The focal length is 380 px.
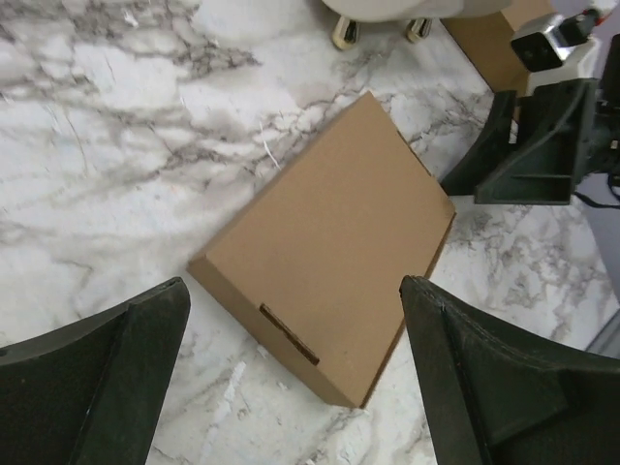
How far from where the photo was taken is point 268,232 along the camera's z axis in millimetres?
222

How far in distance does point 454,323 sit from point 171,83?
22.8 cm

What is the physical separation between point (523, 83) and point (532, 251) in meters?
0.22

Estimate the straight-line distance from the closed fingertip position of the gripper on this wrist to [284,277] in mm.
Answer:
72

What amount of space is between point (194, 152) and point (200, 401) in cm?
14.9

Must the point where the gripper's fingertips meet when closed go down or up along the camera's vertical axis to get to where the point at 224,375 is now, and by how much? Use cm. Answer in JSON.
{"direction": "down", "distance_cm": 6.1}

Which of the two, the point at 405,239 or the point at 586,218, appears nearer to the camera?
the point at 405,239

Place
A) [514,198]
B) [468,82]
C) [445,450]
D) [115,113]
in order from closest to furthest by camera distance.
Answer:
[445,450]
[115,113]
[514,198]
[468,82]

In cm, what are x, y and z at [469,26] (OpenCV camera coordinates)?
(19.3, -26.2, 46.7)

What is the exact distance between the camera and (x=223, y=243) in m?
0.20

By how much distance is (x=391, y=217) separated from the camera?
287mm

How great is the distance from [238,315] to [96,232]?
0.09 meters

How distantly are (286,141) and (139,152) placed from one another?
106mm

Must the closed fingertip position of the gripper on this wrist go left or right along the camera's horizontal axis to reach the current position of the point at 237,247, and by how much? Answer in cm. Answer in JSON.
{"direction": "left", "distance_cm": 3.4}

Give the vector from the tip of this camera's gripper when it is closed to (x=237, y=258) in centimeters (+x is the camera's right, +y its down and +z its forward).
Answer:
(-3.4, -0.7, 5.7)

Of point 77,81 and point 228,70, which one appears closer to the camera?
point 77,81

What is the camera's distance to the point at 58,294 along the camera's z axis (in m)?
0.18

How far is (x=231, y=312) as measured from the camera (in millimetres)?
227

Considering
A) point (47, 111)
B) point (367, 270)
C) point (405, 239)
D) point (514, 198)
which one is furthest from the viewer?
point (514, 198)

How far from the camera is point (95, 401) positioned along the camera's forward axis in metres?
0.08

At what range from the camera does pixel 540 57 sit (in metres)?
0.34

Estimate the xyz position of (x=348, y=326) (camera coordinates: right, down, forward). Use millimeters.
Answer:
(22, 56, 239)

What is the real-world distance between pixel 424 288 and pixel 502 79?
0.49 m

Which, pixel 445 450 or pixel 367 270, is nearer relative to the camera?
pixel 445 450

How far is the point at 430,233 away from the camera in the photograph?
31.0 cm

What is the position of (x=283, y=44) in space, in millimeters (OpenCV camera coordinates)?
(-25, -158, 309)

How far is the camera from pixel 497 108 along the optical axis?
36.9cm
